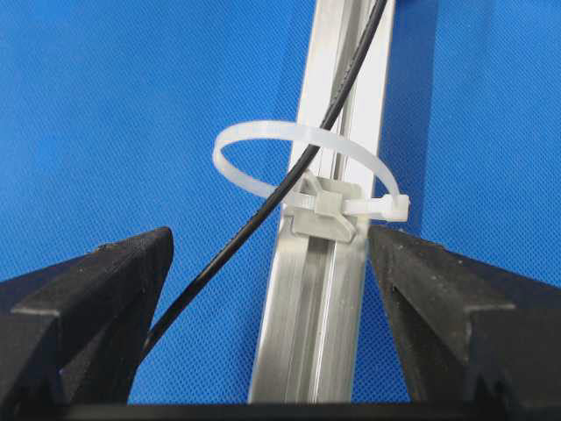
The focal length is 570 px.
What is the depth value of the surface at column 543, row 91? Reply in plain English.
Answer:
Along the camera's viewing axis, the surface at column 543, row 91 is 234 mm out.
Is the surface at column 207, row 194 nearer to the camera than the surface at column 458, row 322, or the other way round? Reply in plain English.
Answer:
Weighing the surface at column 458, row 322 against the surface at column 207, row 194 for camera distance, the nearer is the surface at column 458, row 322.
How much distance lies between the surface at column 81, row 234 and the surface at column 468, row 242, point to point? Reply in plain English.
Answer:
The real-world distance between the surface at column 81, row 234 and the surface at column 468, row 242 is approximately 142 mm.
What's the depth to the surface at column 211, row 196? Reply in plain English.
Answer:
The scene depth at the surface at column 211, row 196 is 214 mm.
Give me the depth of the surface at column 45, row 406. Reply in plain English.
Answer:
The z-distance from the camera to the surface at column 45, row 406 is 86 mm.
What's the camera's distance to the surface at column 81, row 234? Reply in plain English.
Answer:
The z-distance from the camera to the surface at column 81, row 234 is 208 mm.
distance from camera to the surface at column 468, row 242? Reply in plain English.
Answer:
The distance between the lens and the surface at column 468, row 242 is 211 mm.
